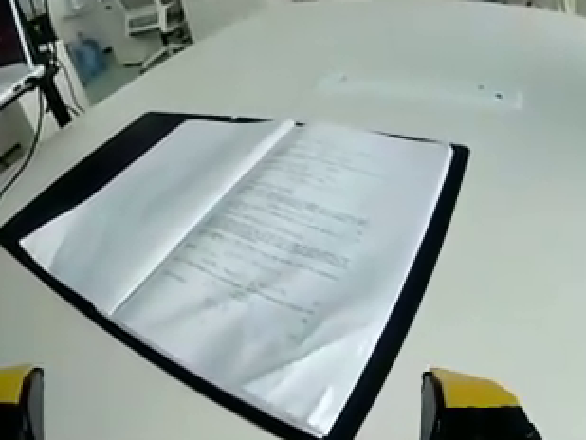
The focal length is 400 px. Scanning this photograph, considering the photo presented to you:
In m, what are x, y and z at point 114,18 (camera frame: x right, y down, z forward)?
(-1.590, -1.886, 3.096)

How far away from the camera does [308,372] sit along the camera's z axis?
0.223 m

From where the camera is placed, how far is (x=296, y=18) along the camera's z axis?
0.930 metres

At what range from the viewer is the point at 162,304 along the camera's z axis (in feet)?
0.928

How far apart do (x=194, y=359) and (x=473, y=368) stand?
179 millimetres

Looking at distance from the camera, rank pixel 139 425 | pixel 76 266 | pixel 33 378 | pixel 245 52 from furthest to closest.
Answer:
pixel 245 52 > pixel 76 266 > pixel 139 425 > pixel 33 378

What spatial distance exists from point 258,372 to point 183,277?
0.356 feet

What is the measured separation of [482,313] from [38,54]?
2.369ft

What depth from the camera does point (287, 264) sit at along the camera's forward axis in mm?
298

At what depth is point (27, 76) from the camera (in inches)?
20.60

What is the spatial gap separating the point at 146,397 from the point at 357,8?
974 millimetres

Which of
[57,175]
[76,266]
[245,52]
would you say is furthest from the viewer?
[245,52]

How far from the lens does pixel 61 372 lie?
0.253 m

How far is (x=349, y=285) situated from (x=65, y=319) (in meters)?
0.236

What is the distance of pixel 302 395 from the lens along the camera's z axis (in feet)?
0.700

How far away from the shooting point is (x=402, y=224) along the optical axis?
31.3cm

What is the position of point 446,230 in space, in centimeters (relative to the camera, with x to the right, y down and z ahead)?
(12.5, 0.9, 30.7)

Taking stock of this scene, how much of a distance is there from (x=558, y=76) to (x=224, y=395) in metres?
0.611

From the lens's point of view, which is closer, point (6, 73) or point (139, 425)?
point (139, 425)

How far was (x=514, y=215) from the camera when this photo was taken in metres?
0.305

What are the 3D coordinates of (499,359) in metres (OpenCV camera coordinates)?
(0.133, 0.087, 0.218)

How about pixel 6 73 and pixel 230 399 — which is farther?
pixel 6 73
